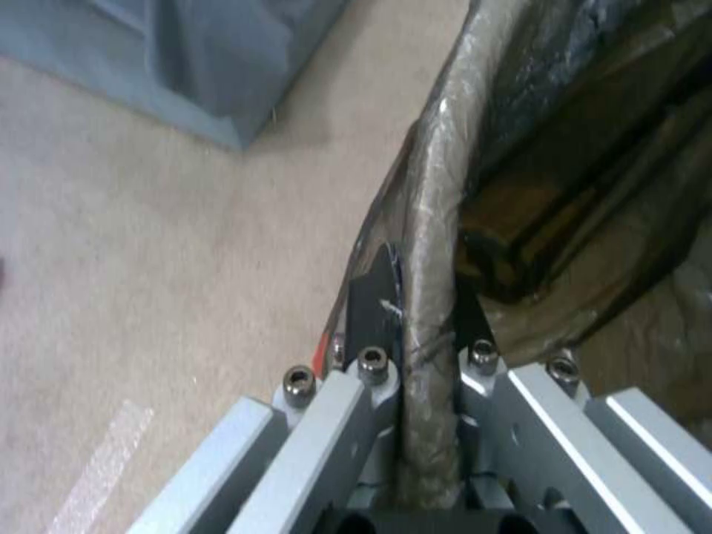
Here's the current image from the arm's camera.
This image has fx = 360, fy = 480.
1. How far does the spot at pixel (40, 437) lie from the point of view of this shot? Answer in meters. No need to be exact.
The z-distance from the camera to the spot at pixel (40, 437) is 0.44 m.
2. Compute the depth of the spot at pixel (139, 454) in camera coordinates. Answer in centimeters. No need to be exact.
Seen from the camera, the spot at pixel (139, 454) lies at a depth of 43 cm.
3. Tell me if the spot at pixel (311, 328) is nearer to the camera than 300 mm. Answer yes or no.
No.
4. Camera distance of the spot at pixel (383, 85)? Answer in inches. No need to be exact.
The spot at pixel (383, 85) is at a depth of 27 in.
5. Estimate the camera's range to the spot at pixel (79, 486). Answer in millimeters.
The spot at pixel (79, 486) appears at a camera distance of 416 mm.
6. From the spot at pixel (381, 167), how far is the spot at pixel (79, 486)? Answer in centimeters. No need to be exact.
The segment joining the spot at pixel (381, 167) and the spot at pixel (79, 486) has a length of 52 cm.
